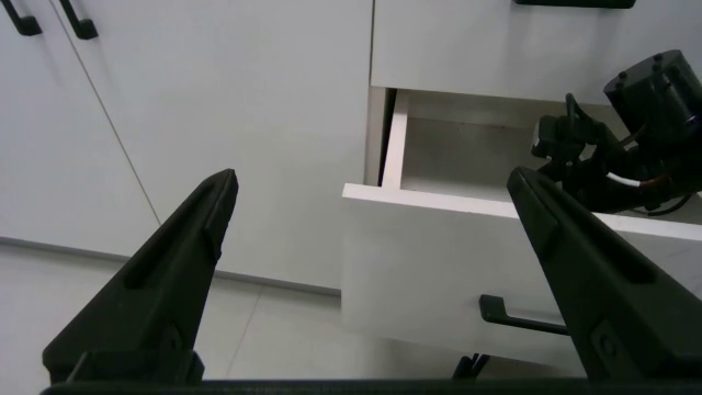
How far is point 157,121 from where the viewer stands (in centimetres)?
49.6

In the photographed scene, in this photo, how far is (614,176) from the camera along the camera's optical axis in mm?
320

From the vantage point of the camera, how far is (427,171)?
555 mm

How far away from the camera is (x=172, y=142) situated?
0.516 meters

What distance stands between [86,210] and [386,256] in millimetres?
612

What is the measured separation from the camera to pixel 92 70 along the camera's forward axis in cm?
46.1

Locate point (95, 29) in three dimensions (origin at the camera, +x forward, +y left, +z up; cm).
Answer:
(42.3, 30.1, 20.5)

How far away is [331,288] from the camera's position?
725 millimetres

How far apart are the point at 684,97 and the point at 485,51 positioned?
17.0 cm

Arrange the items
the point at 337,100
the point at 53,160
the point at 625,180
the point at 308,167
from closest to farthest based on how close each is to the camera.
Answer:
the point at 625,180
the point at 337,100
the point at 308,167
the point at 53,160

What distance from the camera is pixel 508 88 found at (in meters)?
0.392

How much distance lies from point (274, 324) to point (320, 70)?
502 millimetres

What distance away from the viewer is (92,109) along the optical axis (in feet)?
1.647

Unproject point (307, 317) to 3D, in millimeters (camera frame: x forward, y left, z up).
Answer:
(717, 85, -229)

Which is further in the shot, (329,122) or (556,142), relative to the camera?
(329,122)

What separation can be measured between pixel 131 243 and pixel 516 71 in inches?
28.00

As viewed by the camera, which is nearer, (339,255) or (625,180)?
(625,180)

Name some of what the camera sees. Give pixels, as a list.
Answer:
- drawer (440, 252)
